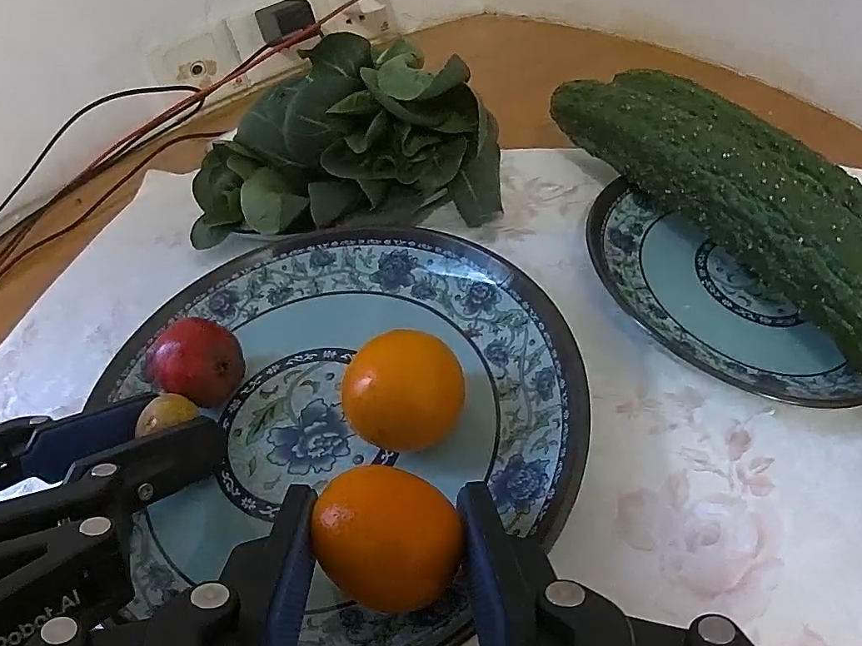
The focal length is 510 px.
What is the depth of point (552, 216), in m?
0.222
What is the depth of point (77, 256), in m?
0.323
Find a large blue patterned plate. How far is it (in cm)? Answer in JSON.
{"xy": [522, 325], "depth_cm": 16.2}
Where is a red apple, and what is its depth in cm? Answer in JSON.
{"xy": [193, 360], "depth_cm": 16.2}
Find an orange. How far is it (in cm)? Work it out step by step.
Position in the image: (403, 388)
Opposite edges: (341, 390), (465, 390)
Size in pixels = 465 - 341 = 124 px
Real size ≈ 3.4 cm
Distance = focal length · real size / size in pixels = 510 · 3.4 / 124 = 14.0 cm
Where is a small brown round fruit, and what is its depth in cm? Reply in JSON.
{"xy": [166, 414], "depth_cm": 15.2}
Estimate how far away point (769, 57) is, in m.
0.287
